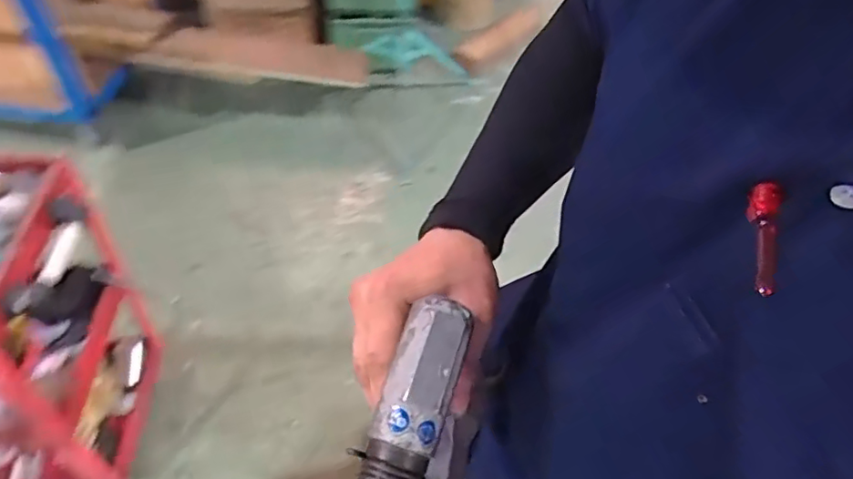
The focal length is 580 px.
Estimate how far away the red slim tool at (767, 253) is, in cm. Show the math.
Edges: (770, 180), (760, 295)
True size across the view ≈ 4.1 cm
Size in the image = √((770 − 760)² + (295 − 180)²) = 115 px
Depth = focal length × true size / size in the image = 580 × 4.1 / 115 = 20.7 cm
